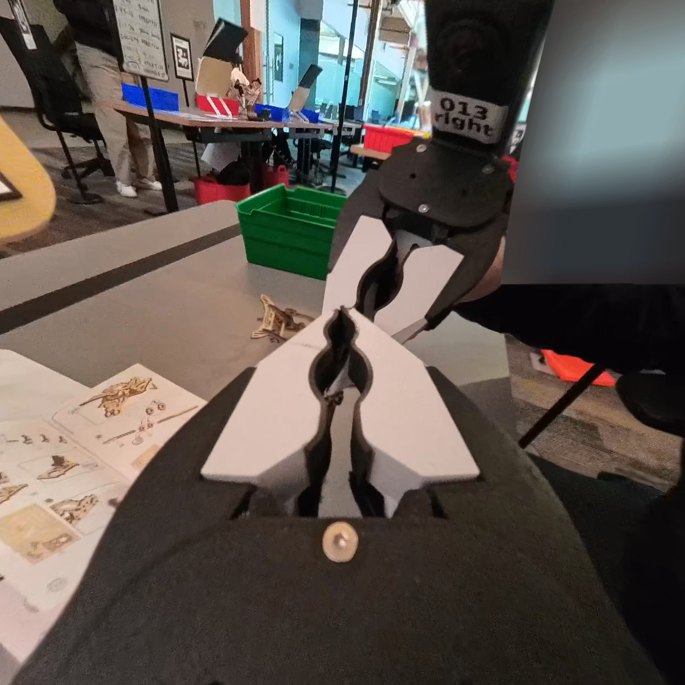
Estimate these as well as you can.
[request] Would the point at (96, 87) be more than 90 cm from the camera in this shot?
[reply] Yes.
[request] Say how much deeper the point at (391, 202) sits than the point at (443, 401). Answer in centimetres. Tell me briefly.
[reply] Depth difference is 8.1 cm.
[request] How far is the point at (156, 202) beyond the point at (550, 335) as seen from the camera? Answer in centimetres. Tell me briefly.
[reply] That's about 238.4 cm.
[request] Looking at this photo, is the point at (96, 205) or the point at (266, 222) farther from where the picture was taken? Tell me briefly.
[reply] The point at (96, 205), I'd say.
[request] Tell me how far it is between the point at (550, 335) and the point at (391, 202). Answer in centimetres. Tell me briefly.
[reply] They're about 19.9 cm apart.
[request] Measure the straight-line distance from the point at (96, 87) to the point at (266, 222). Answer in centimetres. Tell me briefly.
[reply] 295.7 cm
